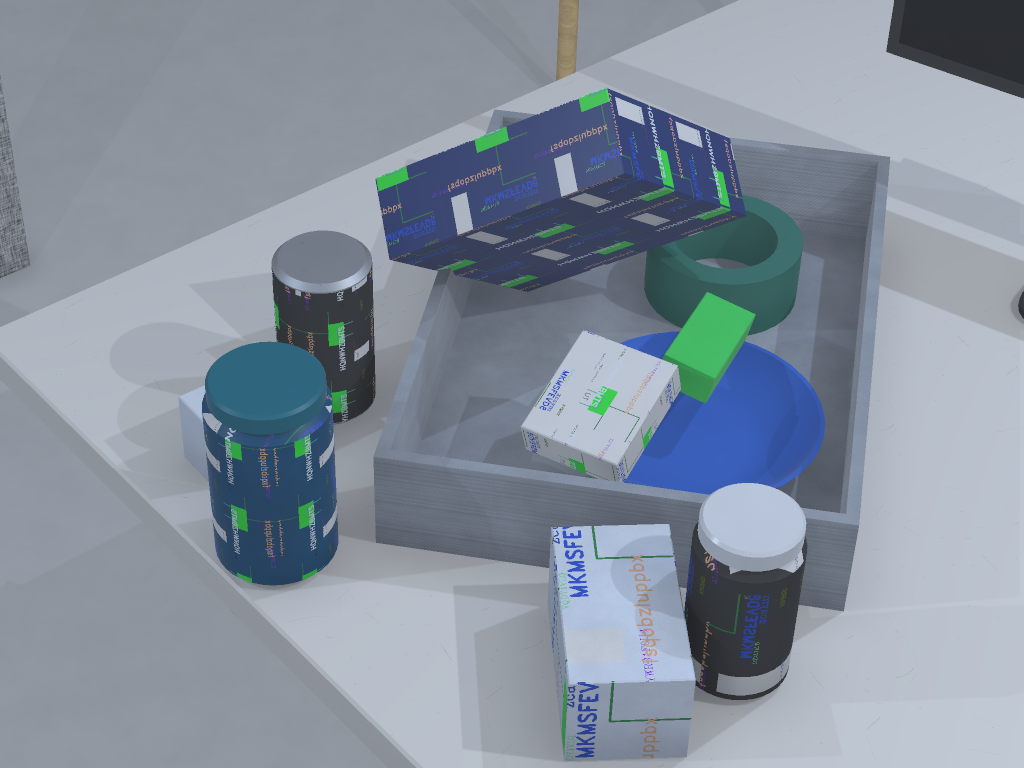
As the crow flies, the box seen at column 619, row 643 to the jar seen at column 271, row 463 is 0.2 metres.
Along the camera's viewing axis, the spot at pixel column 209, row 154 is 3.0 metres out.
The camera is separated from the jar seen at column 271, row 463 by 1.3 metres.
The box seen at column 619, row 643 is at a depth of 1.2 metres.
The spot at pixel column 765, row 361 lies at roughly 1.5 metres from the camera.
Relative to the camera, the spot at pixel column 882, row 211 sits at a depth of 1.5 metres.
